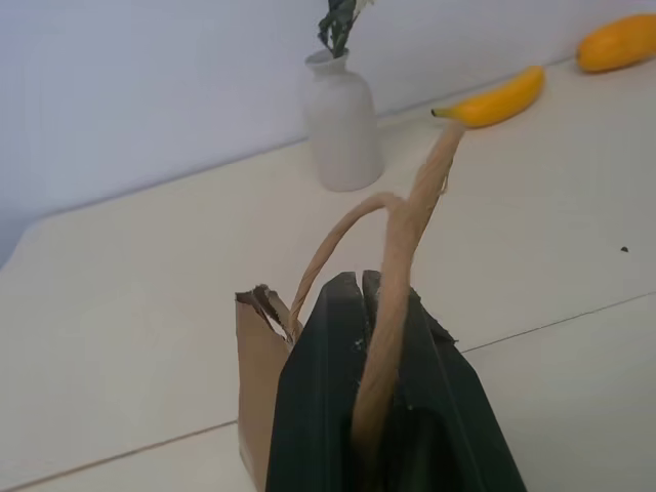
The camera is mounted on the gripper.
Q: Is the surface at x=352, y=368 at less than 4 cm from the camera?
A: no
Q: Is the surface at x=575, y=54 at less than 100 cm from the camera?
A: yes
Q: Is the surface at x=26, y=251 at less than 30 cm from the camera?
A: no
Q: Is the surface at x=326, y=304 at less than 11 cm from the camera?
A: yes
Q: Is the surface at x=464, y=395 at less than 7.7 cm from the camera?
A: yes
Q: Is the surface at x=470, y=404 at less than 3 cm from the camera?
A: no
